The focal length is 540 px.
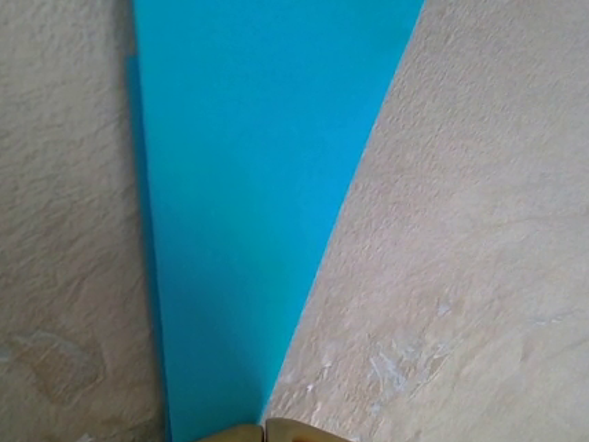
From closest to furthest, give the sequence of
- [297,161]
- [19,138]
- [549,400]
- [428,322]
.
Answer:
1. [19,138]
2. [297,161]
3. [428,322]
4. [549,400]

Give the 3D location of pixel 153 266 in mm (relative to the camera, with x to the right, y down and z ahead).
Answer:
(-20, 6, 73)

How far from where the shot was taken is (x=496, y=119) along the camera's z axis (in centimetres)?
11.7

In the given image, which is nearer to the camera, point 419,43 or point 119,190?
point 119,190

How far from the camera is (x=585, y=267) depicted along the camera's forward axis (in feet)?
0.535

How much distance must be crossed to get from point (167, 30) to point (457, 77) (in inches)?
2.38

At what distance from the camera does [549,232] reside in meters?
0.144

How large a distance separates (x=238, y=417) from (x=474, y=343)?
0.231 ft

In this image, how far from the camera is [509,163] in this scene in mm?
124

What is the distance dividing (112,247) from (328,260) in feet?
0.130

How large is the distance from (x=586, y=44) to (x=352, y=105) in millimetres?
76

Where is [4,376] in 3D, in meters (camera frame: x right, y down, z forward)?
(-0.036, 0.019, 0.063)

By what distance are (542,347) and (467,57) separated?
94 mm

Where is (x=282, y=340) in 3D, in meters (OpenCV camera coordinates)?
(-0.002, 0.020, 0.091)

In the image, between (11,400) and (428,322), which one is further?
(428,322)

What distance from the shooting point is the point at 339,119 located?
0.291ft

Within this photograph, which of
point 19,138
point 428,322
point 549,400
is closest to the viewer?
point 19,138

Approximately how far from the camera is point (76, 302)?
0.067 meters

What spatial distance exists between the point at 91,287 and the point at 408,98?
0.207 ft

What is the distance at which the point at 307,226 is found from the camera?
8.9 cm

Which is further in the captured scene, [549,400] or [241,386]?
[549,400]

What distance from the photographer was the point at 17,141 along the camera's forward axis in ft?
0.193

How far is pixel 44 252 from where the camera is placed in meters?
0.063
